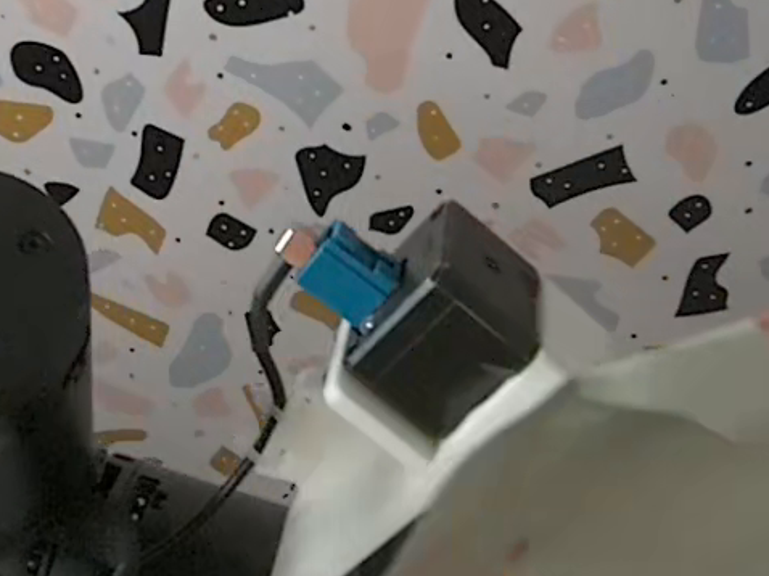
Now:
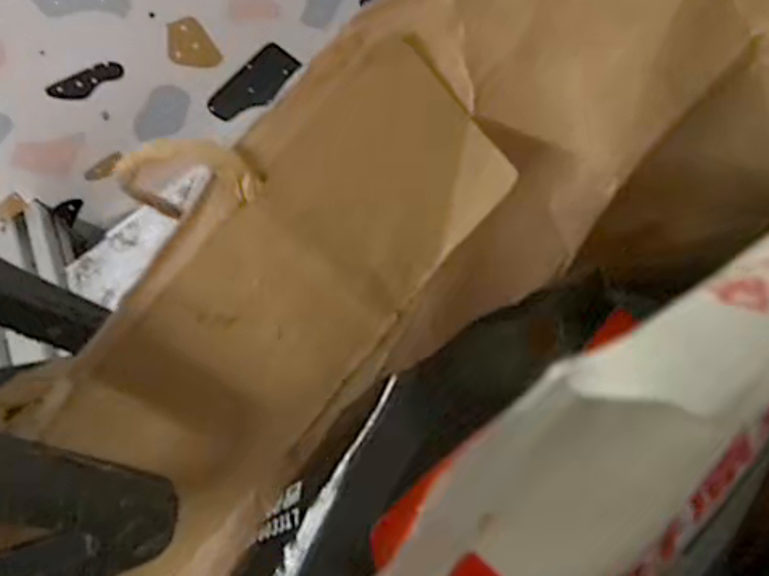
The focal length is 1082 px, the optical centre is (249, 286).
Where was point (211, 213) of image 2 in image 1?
out of view
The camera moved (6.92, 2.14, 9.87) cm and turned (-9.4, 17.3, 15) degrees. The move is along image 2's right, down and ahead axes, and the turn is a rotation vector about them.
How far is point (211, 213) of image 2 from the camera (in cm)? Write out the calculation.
Same point in image 1: out of view, so can't triangulate
Depth by eye: about 19.5 cm
